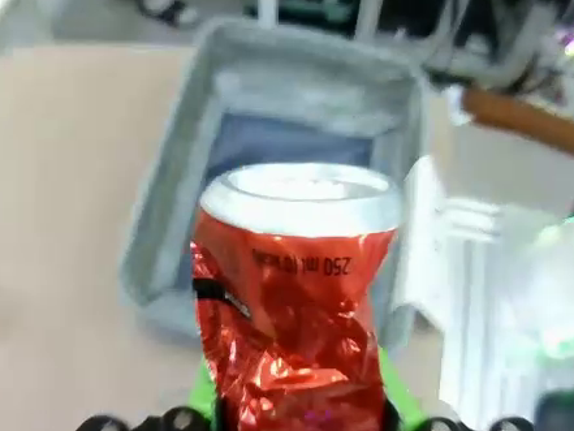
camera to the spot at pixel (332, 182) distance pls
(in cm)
12.0
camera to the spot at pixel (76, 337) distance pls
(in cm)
39.4
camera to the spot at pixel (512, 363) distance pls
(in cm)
43.2
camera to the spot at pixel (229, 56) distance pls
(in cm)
48.1
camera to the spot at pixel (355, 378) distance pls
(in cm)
11.1
